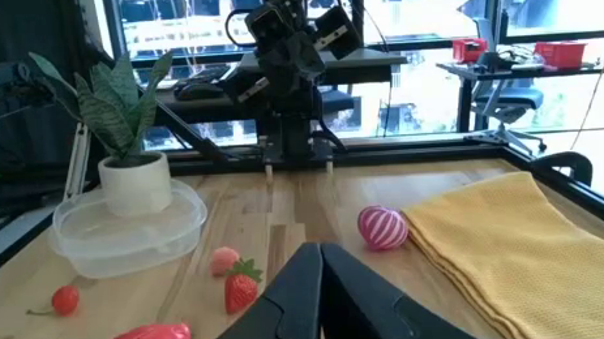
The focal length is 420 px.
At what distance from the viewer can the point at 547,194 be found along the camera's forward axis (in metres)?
0.64

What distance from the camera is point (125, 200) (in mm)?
602

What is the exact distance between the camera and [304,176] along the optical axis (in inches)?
29.87

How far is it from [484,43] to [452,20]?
0.42m

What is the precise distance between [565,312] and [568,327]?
0.02 meters

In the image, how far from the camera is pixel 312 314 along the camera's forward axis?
68 mm

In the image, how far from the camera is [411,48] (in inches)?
122.45

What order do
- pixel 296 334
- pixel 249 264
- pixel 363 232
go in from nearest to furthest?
pixel 296 334, pixel 249 264, pixel 363 232

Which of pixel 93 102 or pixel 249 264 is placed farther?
pixel 93 102

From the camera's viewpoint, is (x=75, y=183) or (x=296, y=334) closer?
(x=296, y=334)

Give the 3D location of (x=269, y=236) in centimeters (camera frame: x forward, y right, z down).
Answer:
(54.0, -4.2, 8.6)

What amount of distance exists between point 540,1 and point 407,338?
354.7 cm

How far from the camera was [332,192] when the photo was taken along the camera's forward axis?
684 millimetres

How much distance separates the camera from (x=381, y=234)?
1.593 feet

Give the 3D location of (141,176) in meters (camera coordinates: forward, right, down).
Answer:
(0.602, -0.232, 0.010)

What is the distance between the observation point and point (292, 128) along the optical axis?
754 millimetres

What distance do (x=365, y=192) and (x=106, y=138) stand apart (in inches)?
15.62

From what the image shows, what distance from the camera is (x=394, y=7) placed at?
3069 mm

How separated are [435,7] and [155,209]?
9.617 ft

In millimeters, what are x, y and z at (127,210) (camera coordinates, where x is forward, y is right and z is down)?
(607, -257, 60)

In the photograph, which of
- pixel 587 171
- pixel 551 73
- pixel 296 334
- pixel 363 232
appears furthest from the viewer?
pixel 551 73

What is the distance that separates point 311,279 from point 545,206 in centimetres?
54.4

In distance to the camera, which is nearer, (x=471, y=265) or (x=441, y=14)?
(x=471, y=265)
